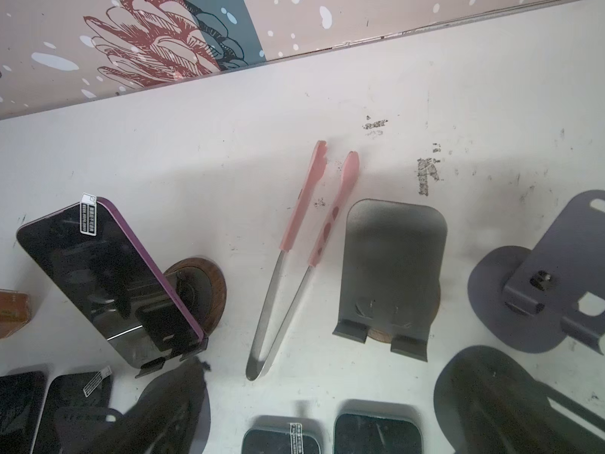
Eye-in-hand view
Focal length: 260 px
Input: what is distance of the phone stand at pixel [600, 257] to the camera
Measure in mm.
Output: 150mm.
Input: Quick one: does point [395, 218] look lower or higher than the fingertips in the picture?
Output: Higher.
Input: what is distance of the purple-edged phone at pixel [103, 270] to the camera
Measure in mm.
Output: 200mm.
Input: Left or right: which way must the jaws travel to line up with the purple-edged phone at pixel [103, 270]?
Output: Left.
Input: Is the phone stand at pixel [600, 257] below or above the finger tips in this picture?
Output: Above.
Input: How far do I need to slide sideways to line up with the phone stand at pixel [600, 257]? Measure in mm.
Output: Right: 161mm.
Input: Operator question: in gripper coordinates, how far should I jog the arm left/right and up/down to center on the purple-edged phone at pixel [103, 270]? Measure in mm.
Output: Left: 176mm, down: 33mm.
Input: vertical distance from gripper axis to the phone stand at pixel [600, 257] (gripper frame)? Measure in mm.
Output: Up: 3mm.
